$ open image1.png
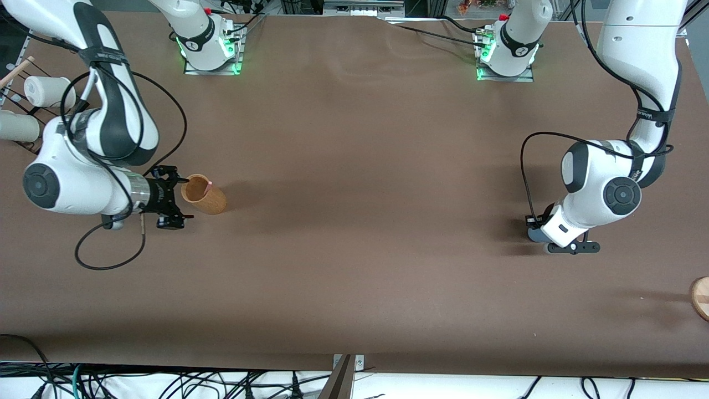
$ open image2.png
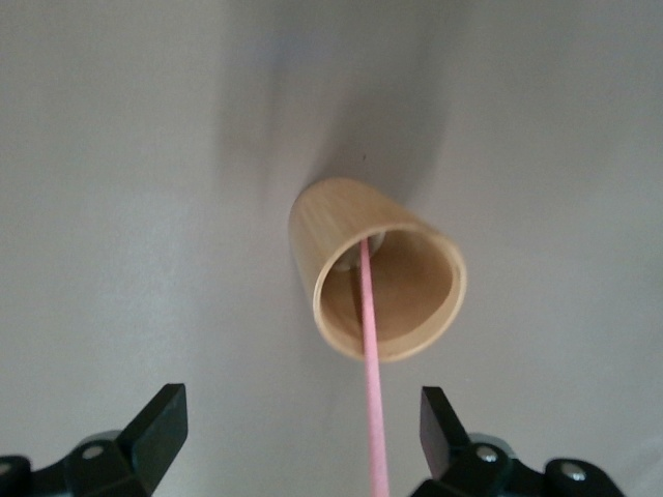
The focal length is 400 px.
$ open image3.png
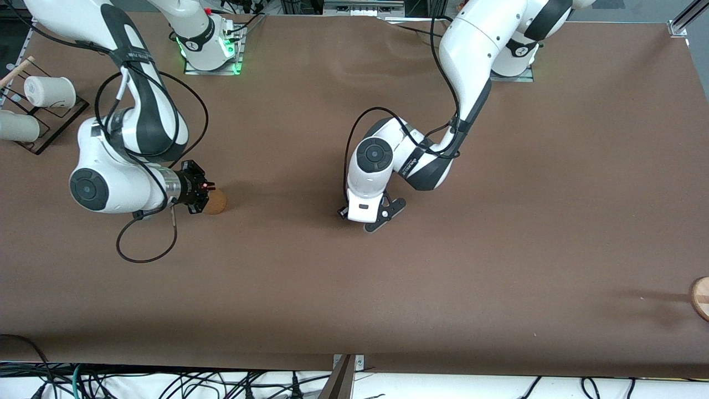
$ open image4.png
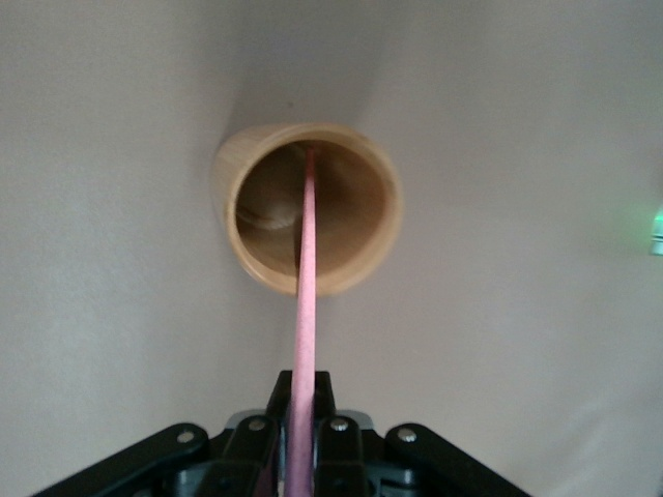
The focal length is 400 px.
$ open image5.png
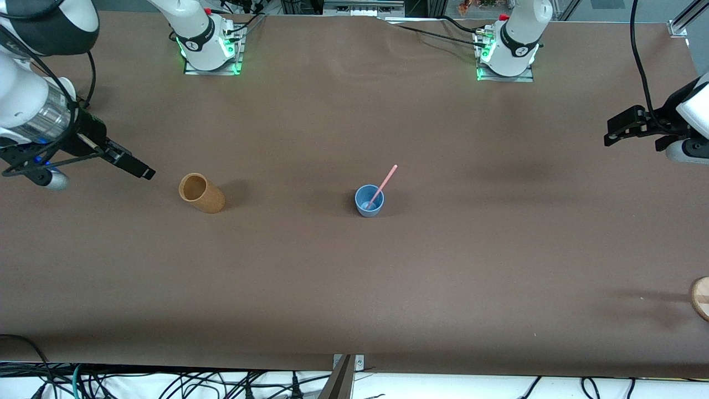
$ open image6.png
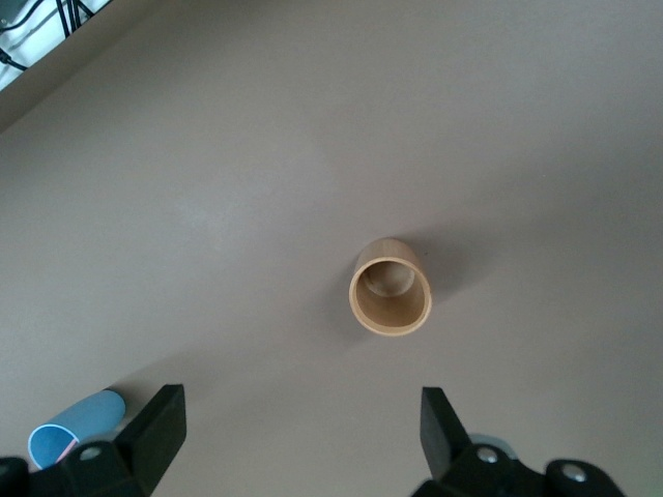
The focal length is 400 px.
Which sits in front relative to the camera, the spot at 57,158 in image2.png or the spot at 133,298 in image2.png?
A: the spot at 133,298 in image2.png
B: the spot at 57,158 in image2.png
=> B: the spot at 57,158 in image2.png
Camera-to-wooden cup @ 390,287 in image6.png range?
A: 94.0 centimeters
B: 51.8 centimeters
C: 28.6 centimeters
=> B: 51.8 centimeters
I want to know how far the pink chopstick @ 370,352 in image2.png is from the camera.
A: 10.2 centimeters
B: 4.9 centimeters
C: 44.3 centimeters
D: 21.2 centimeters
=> D: 21.2 centimeters
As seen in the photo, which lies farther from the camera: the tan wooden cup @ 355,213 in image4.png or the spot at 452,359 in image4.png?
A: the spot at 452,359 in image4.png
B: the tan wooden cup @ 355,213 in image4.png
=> A: the spot at 452,359 in image4.png
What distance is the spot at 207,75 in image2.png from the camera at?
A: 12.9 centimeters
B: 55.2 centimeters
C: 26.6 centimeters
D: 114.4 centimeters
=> C: 26.6 centimeters
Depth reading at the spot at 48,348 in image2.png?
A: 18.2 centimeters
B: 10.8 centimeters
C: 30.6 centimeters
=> C: 30.6 centimeters
